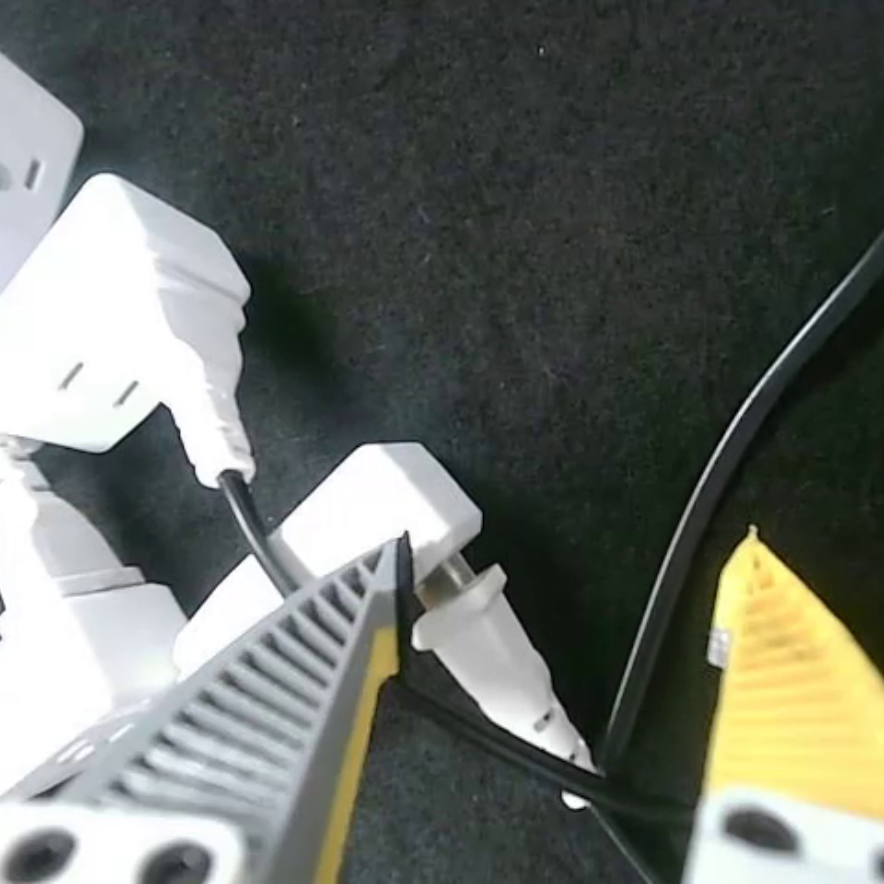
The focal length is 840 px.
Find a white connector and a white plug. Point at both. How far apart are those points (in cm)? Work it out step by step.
White connector: at (80, 662), depth ≈ 13.3 cm
White plug: at (120, 321), depth ≈ 14.3 cm
Offset across the image ≈ 5.5 cm
Depth offset = 14.3 − 13.3 = 1.0 cm
Straight-line distance = √(offset across the image² + depth offset²) = √(5.5² + 1.0²) = 5.6 cm
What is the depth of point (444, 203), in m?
0.160
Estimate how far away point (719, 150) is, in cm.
14.9
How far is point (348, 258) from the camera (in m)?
0.164
